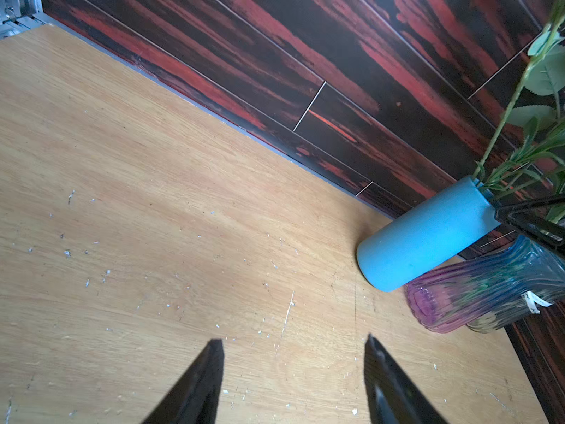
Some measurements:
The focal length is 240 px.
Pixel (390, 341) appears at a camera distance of 37.3 cm.
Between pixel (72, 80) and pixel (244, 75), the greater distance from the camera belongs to pixel (244, 75).
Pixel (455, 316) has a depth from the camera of 38.3 cm.
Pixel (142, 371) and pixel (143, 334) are 2.9 cm apart.
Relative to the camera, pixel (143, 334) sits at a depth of 22.3 cm.
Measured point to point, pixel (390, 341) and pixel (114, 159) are 46.3 cm apart.
